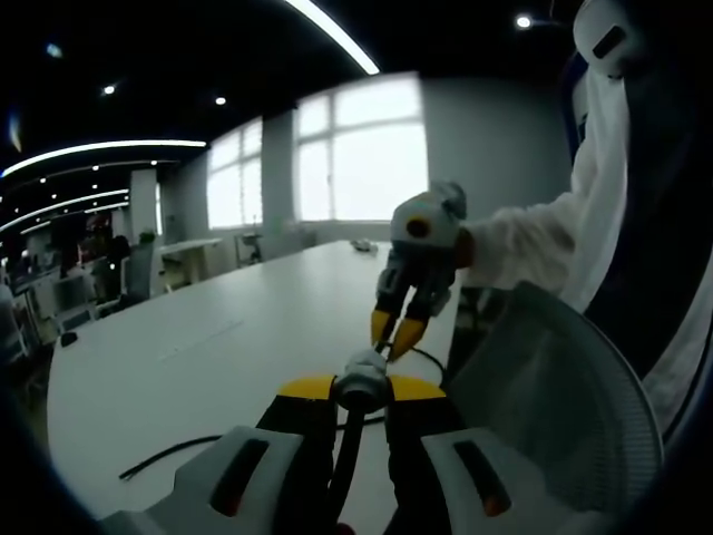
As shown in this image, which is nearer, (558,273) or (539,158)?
(558,273)

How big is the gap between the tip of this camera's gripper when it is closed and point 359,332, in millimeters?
482

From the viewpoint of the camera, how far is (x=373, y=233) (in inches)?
100.92

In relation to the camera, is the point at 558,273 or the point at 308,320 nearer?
the point at 558,273

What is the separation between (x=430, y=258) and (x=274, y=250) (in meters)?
1.532

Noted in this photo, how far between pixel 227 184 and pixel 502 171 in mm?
3809

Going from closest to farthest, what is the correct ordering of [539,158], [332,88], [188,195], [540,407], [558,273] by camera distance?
[540,407] → [558,273] → [539,158] → [332,88] → [188,195]

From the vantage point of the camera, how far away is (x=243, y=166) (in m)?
3.007

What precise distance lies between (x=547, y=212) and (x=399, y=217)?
0.232 metres

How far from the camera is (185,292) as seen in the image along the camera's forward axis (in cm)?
87.0

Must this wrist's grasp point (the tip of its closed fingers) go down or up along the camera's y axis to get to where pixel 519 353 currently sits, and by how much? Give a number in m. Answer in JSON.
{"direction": "down", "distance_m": 0.040}

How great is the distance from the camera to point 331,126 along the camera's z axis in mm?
2413

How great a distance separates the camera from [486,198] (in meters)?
1.987

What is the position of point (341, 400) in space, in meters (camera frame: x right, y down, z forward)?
(-0.008, 0.057, 0.092)

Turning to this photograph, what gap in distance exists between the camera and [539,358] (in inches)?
7.16

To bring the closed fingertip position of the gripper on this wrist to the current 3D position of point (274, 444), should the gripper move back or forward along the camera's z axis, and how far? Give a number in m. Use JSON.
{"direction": "back", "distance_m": 0.063}

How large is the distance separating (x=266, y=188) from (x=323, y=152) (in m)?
0.945

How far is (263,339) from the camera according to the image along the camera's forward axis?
54.6 centimetres

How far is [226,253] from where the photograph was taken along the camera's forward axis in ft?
10.125

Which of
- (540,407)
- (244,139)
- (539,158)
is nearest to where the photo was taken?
(540,407)

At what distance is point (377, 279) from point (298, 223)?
210.5 centimetres

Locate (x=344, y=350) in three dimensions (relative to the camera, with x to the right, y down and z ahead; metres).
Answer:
(-0.035, 0.183, 0.512)

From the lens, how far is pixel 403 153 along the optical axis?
2.211 meters

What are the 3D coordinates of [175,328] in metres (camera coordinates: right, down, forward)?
(-0.579, 0.183, 0.555)

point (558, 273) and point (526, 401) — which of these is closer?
point (526, 401)

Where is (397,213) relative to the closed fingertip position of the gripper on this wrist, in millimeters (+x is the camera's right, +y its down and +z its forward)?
(36, -119, 130)

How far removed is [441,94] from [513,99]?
776 mm
